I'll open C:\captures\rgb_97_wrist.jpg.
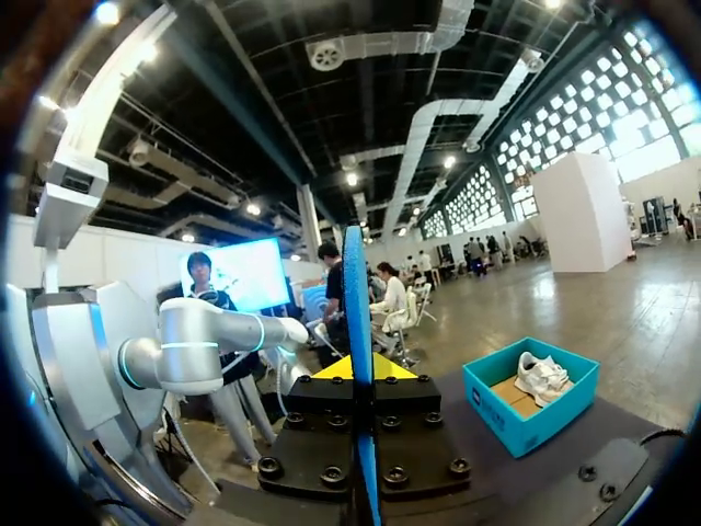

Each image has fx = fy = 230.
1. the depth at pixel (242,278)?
About 192 cm.
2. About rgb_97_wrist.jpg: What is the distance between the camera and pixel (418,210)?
About 736 cm.
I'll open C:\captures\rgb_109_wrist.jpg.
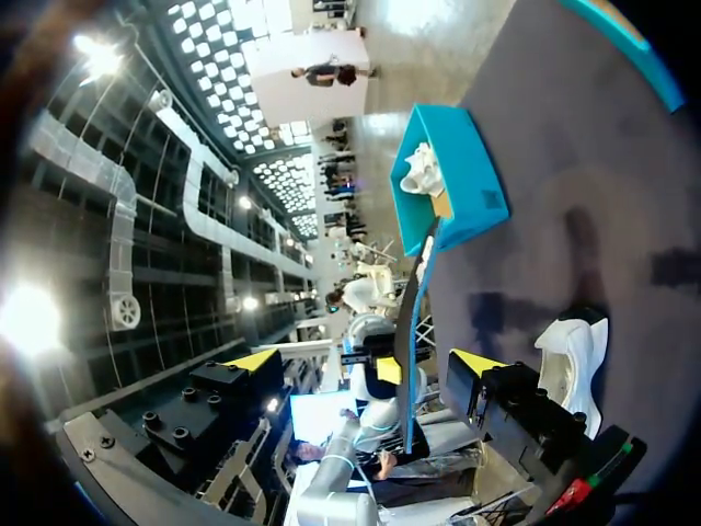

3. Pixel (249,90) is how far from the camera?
About 384 cm.
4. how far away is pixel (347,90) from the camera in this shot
About 413 cm.
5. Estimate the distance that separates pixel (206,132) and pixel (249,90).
About 187 cm.
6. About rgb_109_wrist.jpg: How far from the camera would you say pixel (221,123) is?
About 461 cm.
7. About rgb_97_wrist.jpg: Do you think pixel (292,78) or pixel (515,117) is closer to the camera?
Pixel (292,78).
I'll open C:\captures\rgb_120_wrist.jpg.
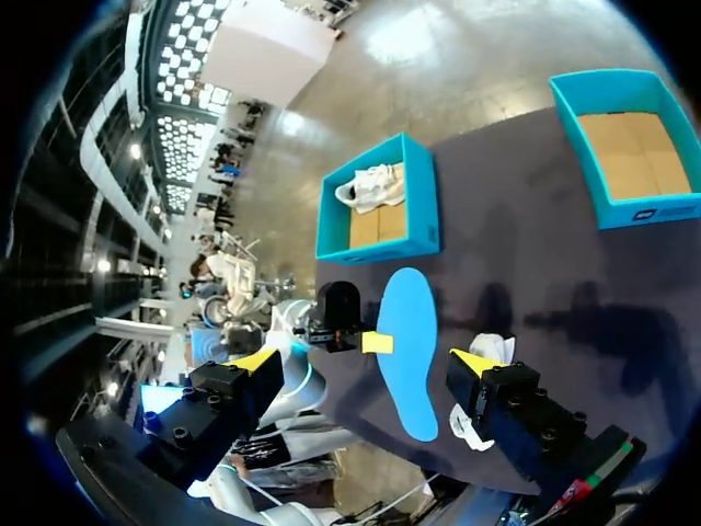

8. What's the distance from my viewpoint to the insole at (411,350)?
About 25 cm.
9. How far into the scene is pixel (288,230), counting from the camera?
About 314 cm.
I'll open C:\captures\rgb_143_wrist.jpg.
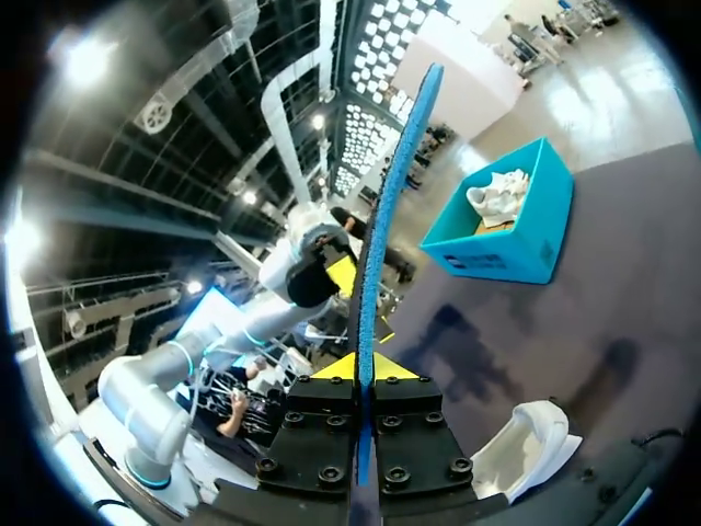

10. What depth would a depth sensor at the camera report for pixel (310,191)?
About 719 cm.
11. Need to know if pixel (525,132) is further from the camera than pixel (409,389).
Yes.
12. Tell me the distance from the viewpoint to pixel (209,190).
About 463 cm.
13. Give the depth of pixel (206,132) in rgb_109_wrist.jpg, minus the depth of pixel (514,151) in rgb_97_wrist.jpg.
-79 cm.
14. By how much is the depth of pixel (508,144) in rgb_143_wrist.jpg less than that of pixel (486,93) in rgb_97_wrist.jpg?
100 cm.
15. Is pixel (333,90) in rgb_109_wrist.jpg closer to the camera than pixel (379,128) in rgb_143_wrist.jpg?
Yes.
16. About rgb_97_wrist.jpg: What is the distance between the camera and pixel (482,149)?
About 624 cm.
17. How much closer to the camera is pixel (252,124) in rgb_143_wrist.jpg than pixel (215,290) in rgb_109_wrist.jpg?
80 cm.
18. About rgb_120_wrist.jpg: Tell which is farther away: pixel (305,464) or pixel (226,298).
Pixel (226,298).
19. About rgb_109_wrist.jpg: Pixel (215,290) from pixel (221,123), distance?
About 474 cm.
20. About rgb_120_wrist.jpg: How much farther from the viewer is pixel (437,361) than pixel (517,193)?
About 11 cm.
